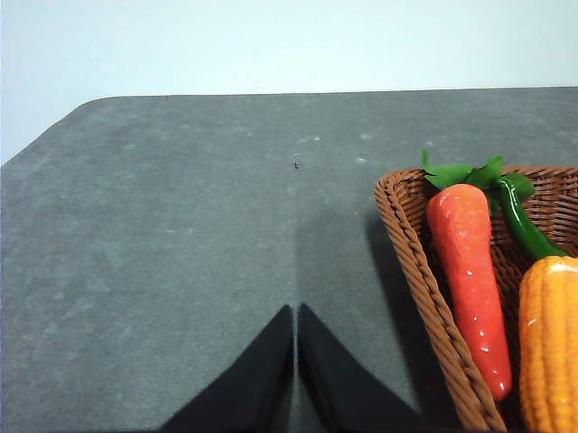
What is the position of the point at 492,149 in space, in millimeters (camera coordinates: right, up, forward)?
(239, 83, 514)

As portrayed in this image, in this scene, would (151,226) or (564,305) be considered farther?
(151,226)

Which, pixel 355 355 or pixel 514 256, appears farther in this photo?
pixel 514 256

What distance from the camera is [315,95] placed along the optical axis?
723 millimetres

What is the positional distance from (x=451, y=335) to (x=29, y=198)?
16.65 inches

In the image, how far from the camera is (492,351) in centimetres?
21.8

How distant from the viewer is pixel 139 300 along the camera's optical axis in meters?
0.297

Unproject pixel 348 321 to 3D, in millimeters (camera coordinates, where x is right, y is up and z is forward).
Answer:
(32, -72, 280)

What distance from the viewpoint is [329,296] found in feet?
0.985

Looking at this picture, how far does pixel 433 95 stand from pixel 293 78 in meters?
0.241

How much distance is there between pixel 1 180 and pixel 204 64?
0.361m

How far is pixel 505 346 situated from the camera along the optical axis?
22.2cm

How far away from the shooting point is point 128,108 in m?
0.673

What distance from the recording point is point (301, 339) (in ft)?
0.341

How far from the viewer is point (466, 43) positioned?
2.268 feet

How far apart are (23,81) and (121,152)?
1.083 ft

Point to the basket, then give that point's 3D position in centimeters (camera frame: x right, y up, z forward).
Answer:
(424, 271), at (6.7, -3.0, 22.2)

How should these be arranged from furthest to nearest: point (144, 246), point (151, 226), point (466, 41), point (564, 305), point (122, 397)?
point (466, 41) → point (151, 226) → point (144, 246) → point (122, 397) → point (564, 305)
